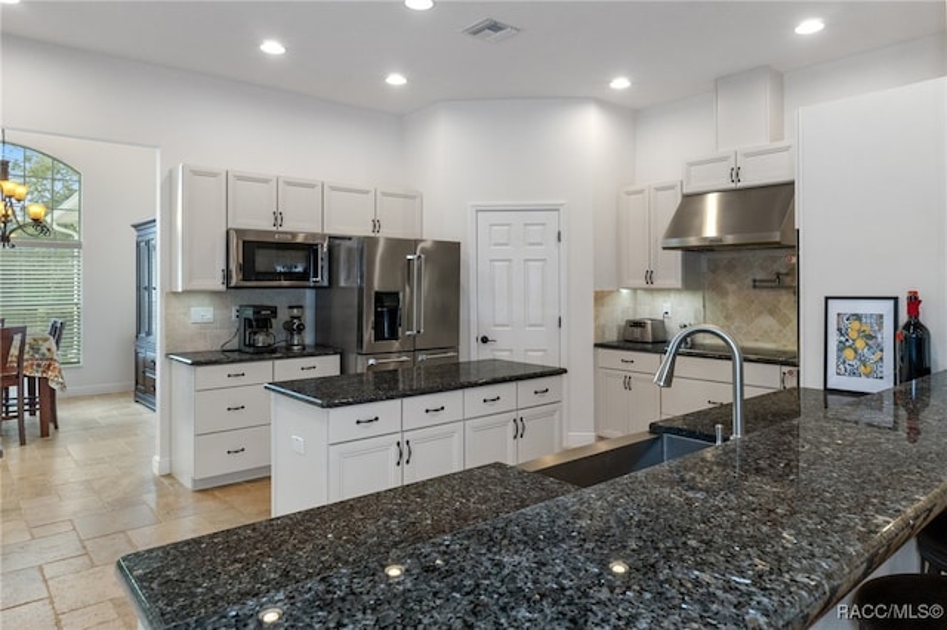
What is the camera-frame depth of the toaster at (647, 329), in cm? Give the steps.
Opposite edges: (622, 331), (667, 332)
Real size across the view ≈ 39.5 cm
Size in pixels = √((667 − 622)² + (332 − 331)²) = 45 px
Focal length ≈ 610 px
Depth = focal length × real size / size in pixels = 610 × 39.5 / 45 = 535.4 cm
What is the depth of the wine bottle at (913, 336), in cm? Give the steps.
Opposite edges: (911, 290), (915, 379)
Real size across the view ≈ 37.8 cm
Size in pixels = √((915 − 911)² + (379 − 290)²) = 89 px
Depth = focal length × real size / size in pixels = 610 × 37.8 / 89 = 259.1 cm
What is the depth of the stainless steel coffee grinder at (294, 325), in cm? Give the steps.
Opposite edges: (294, 305), (294, 351)
Real size across the view ≈ 36.7 cm
Size in pixels = 351 − 305 = 46 px
Depth = focal length × real size / size in pixels = 610 × 36.7 / 46 = 486.7 cm
